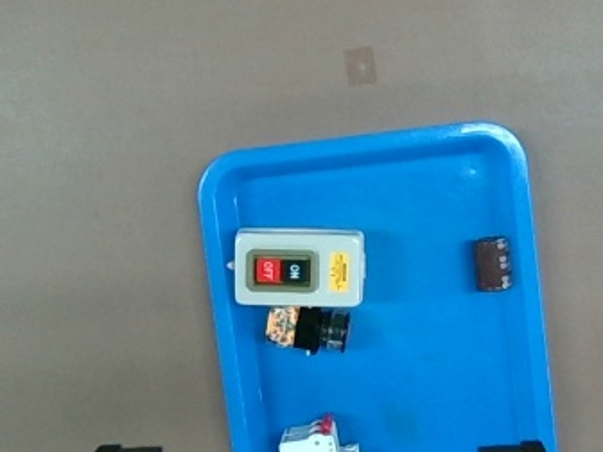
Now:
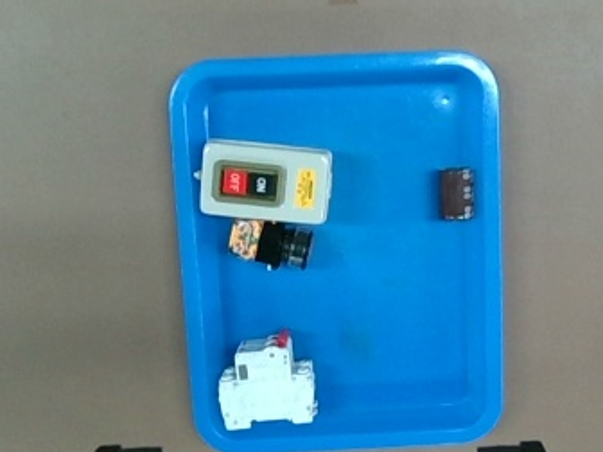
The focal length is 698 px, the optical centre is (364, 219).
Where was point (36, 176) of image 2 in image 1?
[72, 277]
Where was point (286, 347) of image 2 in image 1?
[330, 433]
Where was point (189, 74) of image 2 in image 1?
[217, 165]
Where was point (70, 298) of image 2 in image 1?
[111, 397]
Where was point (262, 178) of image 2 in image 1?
[295, 264]
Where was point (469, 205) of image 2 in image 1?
[506, 274]
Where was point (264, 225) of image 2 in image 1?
[300, 310]
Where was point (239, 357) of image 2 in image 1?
[284, 447]
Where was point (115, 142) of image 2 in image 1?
[148, 237]
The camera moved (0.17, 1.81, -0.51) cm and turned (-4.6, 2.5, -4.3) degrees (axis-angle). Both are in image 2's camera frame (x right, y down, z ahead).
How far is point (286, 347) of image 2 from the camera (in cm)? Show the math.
Same point in image 1: (330, 433)
Lens distortion: small
Without the rotation = (330, 433) rotated by (4.6, -2.5, 4.3) degrees = (287, 370)
Disparity in y = 370 - 347 = 23 px
Pixels from centre = 370 - 219 = 151 px
Depth = (focal length * move down - pixels from centre * move ahead) / disparity = (698 * 1.81 - 151 * (-0.51)) / 23 = (1263.38 - (-77.01)) / 23 = 1340.39 / 23 = 58.3 cm
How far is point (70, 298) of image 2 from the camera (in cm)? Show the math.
Same point in image 1: (111, 397)
Lens distortion: small
Without the rotation = (111, 397) rotated by (4.6, -2.5, 4.3) degrees = (70, 320)
Disparity in y = 320 - 298 = 22 px
Pixels from centre = 320 - 219 = 101 px
Depth = (focal length * move down - pixels from centre * move ahead) / disparity = (698 * 1.81 - 101 * (-0.51)) / 22 = (1263.38 - (-51.51)) / 22 = 1314.89 / 22 = 59.8 cm
